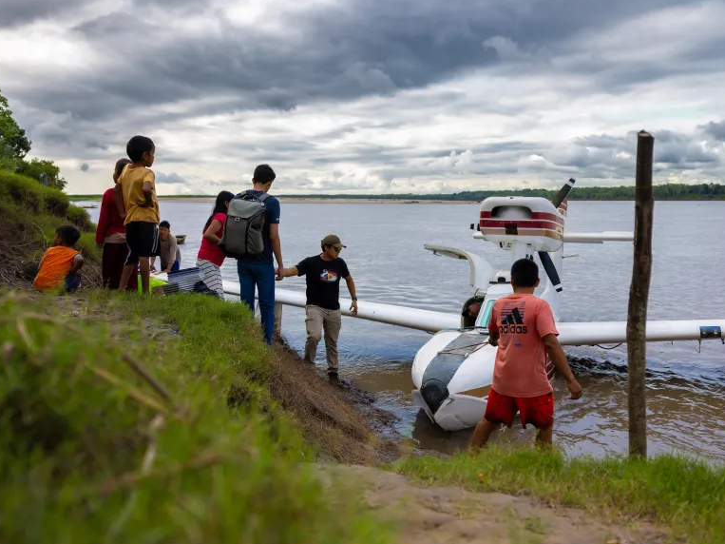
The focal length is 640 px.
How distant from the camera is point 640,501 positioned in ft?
15.3

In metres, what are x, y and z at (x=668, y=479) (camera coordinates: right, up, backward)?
(2.44, -1.65, -5.16)

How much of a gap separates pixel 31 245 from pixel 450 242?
51.6m

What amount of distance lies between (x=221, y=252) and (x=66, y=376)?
23.9 feet

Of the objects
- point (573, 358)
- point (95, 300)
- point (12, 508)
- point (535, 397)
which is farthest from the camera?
point (573, 358)

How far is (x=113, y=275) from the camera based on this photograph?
8.82 m

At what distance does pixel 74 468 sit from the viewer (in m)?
1.90

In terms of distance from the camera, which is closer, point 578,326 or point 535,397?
point 535,397

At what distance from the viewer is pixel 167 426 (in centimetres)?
213

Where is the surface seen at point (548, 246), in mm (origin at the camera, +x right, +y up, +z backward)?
(3531, 483, -12026)

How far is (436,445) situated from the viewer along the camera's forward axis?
31.0 feet

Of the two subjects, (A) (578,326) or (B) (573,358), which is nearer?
(A) (578,326)

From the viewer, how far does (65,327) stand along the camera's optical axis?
8.44ft

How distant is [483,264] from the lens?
13965mm

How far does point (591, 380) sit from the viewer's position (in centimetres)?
1383

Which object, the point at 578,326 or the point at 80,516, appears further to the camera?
the point at 578,326

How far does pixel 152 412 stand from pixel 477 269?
11992 mm

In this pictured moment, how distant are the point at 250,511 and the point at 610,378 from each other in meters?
13.6

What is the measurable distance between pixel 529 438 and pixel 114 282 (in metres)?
6.53

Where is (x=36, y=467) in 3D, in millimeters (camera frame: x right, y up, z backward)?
(-903, -540, -1803)

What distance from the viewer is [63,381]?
2.19m

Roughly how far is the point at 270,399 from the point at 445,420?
3.73 metres

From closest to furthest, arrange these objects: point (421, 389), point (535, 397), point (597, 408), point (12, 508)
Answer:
point (12, 508)
point (535, 397)
point (421, 389)
point (597, 408)
